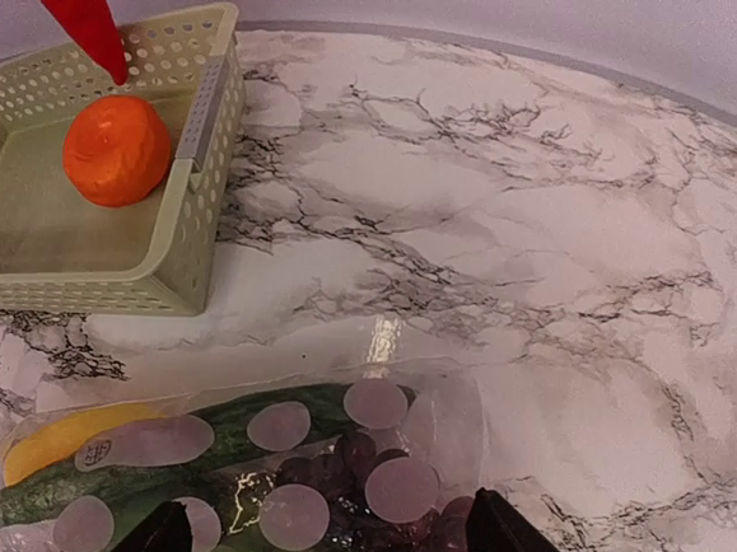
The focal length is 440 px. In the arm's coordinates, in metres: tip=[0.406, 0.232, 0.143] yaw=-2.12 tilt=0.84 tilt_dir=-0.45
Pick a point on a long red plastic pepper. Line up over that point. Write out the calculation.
Long red plastic pepper: pixel (88, 22)
Spot straight below the gripper: (353, 489)
Error right in the image ≈ -0.146 m
Error up in the image ≈ 0.253 m
Image right, in the arm's axes = (cos(yaw), sin(yaw)) = (cos(-2.12), sin(-2.12)) = (-0.522, -0.853)
Image up, in the arm's axes = (-sin(yaw), cos(yaw)) = (0.853, -0.522)
Move = error right * image right + error up * image up = -0.146 * (-0.522, -0.853) + 0.253 * (0.853, -0.522) = (0.292, -0.008) m
Goal = tip + move = (0.406, 0.232) + (0.292, -0.008) = (0.698, 0.224) m
Length of the move = sqrt(0.292^2 + (-0.008)^2) = 0.292 m
Already lined up (within 0.02 m)? 0.292 >= 0.02, so no
